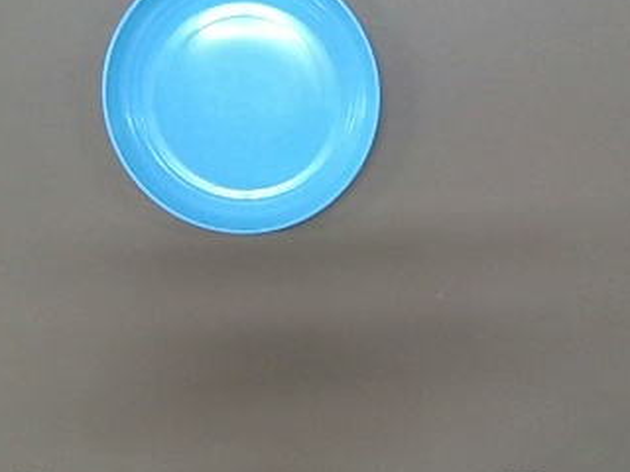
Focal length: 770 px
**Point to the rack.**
I can't tell, because I don't see any rack.

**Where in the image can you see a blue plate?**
(245,95)

